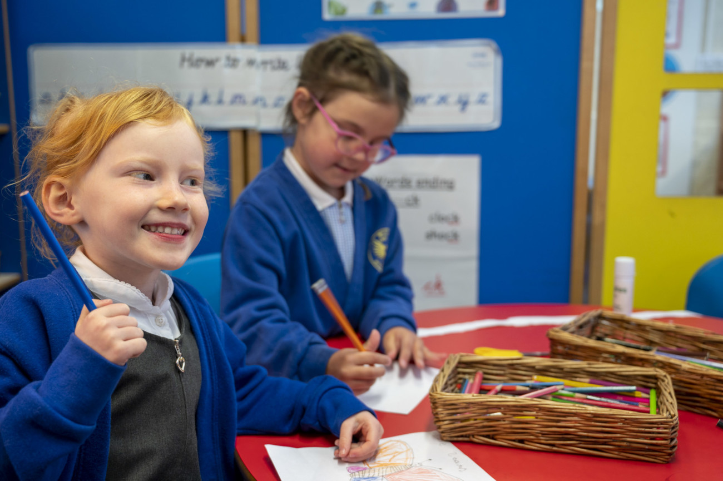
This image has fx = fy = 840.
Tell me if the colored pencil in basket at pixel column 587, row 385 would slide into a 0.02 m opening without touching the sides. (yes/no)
yes
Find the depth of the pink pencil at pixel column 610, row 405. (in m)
approximately 0.966 m
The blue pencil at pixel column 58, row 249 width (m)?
approximately 0.009 m
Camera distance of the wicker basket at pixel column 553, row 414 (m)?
approximately 0.922 m
